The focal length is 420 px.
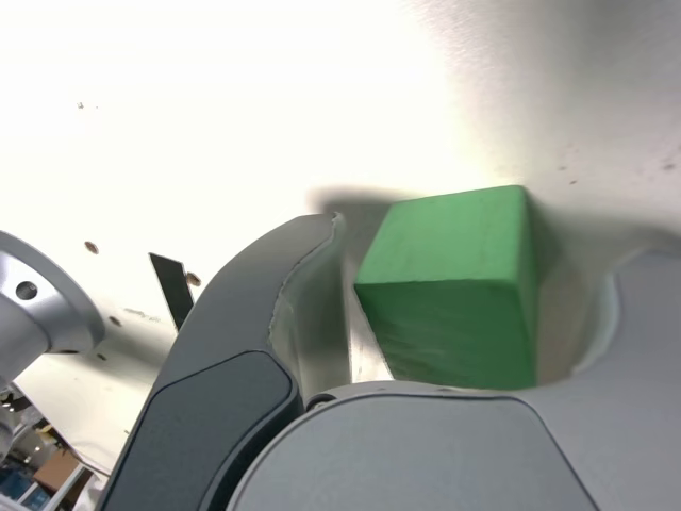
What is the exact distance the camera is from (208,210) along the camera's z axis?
169mm

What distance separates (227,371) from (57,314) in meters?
0.238

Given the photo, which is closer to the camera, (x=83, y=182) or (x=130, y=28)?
(x=130, y=28)

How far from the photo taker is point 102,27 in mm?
133

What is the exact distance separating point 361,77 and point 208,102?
5.4cm

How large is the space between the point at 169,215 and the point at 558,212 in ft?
0.491

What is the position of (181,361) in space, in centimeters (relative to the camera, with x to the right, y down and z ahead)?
(-2.8, 1.9, 7.5)

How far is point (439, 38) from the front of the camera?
0.330ft

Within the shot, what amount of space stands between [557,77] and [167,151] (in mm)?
131

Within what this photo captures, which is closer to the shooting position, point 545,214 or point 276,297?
point 276,297

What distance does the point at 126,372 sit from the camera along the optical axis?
317mm

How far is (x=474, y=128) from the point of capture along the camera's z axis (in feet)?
0.364

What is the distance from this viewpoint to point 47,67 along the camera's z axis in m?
0.152

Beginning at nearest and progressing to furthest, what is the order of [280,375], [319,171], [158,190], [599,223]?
[280,375]
[599,223]
[319,171]
[158,190]

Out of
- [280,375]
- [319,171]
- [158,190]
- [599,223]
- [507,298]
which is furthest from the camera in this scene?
[158,190]

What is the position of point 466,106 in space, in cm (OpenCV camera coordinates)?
(3.4, -3.9, 10.8)

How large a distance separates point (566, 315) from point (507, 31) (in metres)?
0.092

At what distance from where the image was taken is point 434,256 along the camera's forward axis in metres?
0.103

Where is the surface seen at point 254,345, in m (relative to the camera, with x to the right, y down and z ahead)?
(-0.015, 0.016, 0.075)

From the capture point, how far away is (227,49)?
4.82 inches

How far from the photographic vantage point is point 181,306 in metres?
0.225

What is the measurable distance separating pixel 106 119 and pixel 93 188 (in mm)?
44

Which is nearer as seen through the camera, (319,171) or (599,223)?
(599,223)
